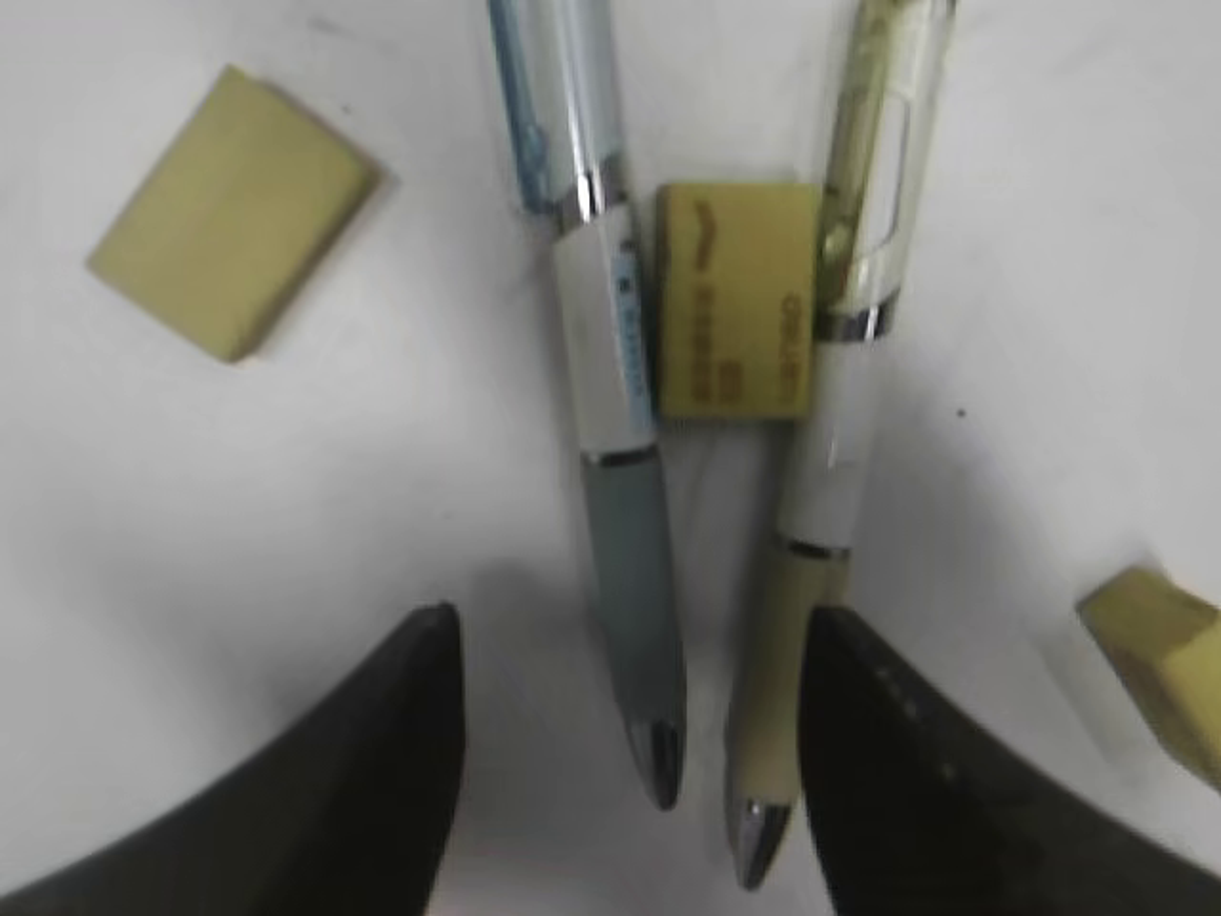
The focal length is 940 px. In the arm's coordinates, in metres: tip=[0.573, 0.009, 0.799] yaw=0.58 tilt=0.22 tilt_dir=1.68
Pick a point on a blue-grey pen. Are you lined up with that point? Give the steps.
Blue-grey pen: at (611, 422)
Going straight down, the gripper lands at: (616, 631)
Offset right in the picture: about -0.001 m
Offset up in the picture: about 0.032 m
Picture right, in the arm's axes = (cos(yaw), sin(yaw)) = (cos(0.58), sin(0.58)) = (0.836, 0.548)
Picture up, in the arm's axes = (-sin(yaw), cos(yaw)) = (-0.548, 0.836)
Move = offset right * picture right + offset up * picture up = -0.001 * (0.836, 0.548) + 0.032 * (-0.548, 0.836) = (-0.018, 0.026) m
New position = tip + move = (0.573, 0.009) + (-0.018, 0.026) = (0.555, 0.035) m
Length of the move = sqrt((-0.018)^2 + 0.026^2) = 0.032 m
Lined up (within 0.02 m)? 0.032 >= 0.02, so no
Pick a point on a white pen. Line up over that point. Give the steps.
White pen: at (834, 460)
Going straight down, the gripper lands at: (616, 631)
Offset right in the picture: about 0.033 m
Offset up in the picture: about 0.025 m
Picture right, in the arm's axes = (cos(yaw), sin(yaw)) = (cos(0.58), sin(0.58)) = (0.836, 0.548)
Picture up, in the arm's axes = (-sin(yaw), cos(yaw)) = (-0.548, 0.836)
Move = offset right * picture right + offset up * picture up = 0.033 * (0.836, 0.548) + 0.025 * (-0.548, 0.836) = (0.014, 0.039) m
New position = tip + move = (0.573, 0.009) + (0.014, 0.039) = (0.587, 0.048) m
Length of the move = sqrt(0.014^2 + 0.039^2) = 0.041 m
Already lined up (within 0.02 m)? 0.041 >= 0.02, so no
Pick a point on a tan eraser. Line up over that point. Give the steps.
Tan eraser: at (735, 294)
Going straight down, the gripper lands at: (616, 631)
Offset right in the picture: about 0.017 m
Offset up in the picture: about 0.050 m
Picture right, in the arm's axes = (cos(yaw), sin(yaw)) = (cos(0.58), sin(0.58)) = (0.836, 0.548)
Picture up, in the arm's axes = (-sin(yaw), cos(yaw)) = (-0.548, 0.836)
Move = offset right * picture right + offset up * picture up = 0.017 * (0.836, 0.548) + 0.050 * (-0.548, 0.836) = (-0.013, 0.051) m
New position = tip + move = (0.573, 0.009) + (-0.013, 0.051) = (0.560, 0.060) m
Length of the move = sqrt((-0.013)^2 + 0.051^2) = 0.053 m
Already lined up (within 0.02 m)? 0.053 >= 0.02, so no
